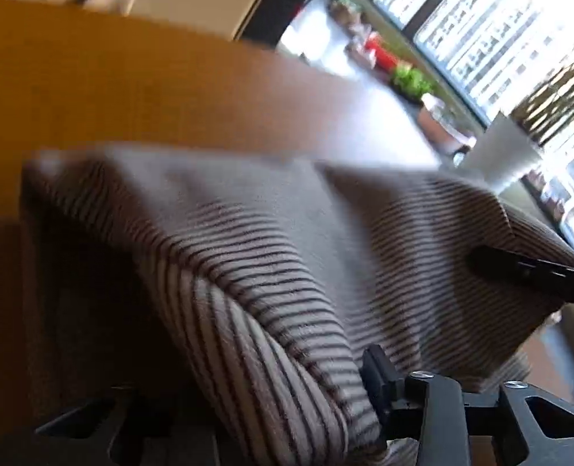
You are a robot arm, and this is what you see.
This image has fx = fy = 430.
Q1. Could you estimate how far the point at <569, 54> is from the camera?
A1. 1823 mm

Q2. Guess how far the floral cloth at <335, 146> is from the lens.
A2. I can't tell, because I don't see any floral cloth.

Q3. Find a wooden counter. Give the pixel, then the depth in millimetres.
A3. <0, 104>, 213 mm

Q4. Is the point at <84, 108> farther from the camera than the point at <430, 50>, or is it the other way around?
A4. the point at <430, 50>

